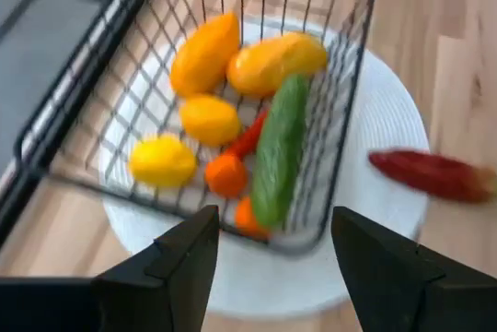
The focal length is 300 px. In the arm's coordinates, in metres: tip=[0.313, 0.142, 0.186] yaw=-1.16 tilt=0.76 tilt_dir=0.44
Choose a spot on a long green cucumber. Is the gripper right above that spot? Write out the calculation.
Long green cucumber: pixel (279, 152)
Spot straight below the gripper: (271, 268)
Offset right in the picture ≈ 0.008 m
Offset up in the picture ≈ 0.094 m
Picture right, in the arm's axes = (cos(yaw), sin(yaw)) = (cos(-1.16), sin(-1.16)) = (0.399, -0.917)
Picture up, in the arm's axes = (-sin(yaw), cos(yaw)) = (0.917, 0.399)
Move = offset right × picture right + offset up × picture up = 0.008 × (0.399, -0.917) + 0.094 × (0.917, 0.399) = (0.089, 0.030) m
Target = tip + move = (0.313, 0.142) + (0.089, 0.030) = (0.402, 0.172) m
Length of the move = √(0.089² + 0.030²) = 0.094 m
Lined up (within 0.02 m)? 0.094 ≥ 0.02, so no
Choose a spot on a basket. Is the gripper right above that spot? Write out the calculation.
Basket: pixel (69, 121)
Spot straight below the gripper: (271, 268)
Offset right in the picture ≈ -0.227 m
Offset up in the picture ≈ 0.159 m
Picture right, in the arm's axes = (cos(yaw), sin(yaw)) = (cos(-1.16), sin(-1.16)) = (0.399, -0.917)
Picture up, in the arm's axes = (-sin(yaw), cos(yaw)) = (0.917, 0.399)
Move = offset right × picture right + offset up × picture up = -0.227 × (0.399, -0.917) + 0.159 × (0.917, 0.399) = (0.055, 0.272) m
Target = tip + move = (0.313, 0.142) + (0.055, 0.272) = (0.368, 0.414) m
Length of the move = √(0.055² + 0.272²) = 0.278 m
Lined up (within 0.02 m)? 0.278 ≥ 0.02, so no
